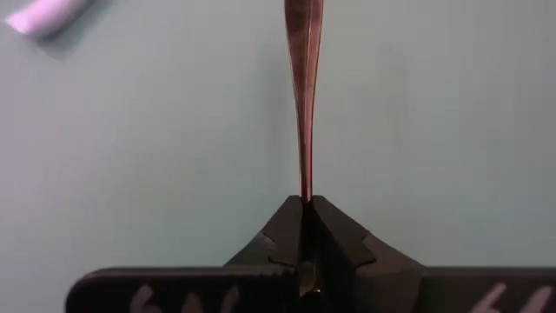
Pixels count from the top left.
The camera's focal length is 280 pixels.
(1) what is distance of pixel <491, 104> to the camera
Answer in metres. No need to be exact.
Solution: Estimated at 0.15 metres.
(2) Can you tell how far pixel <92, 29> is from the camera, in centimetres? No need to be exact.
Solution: The camera is 15 centimetres from pixel <92, 29>.
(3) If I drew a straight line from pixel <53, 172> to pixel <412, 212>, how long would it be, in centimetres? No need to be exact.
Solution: Estimated: 18 centimetres.
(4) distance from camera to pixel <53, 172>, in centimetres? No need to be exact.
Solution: Its depth is about 14 centimetres.
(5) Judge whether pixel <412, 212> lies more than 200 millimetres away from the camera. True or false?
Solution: False
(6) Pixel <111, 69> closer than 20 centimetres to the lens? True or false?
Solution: True
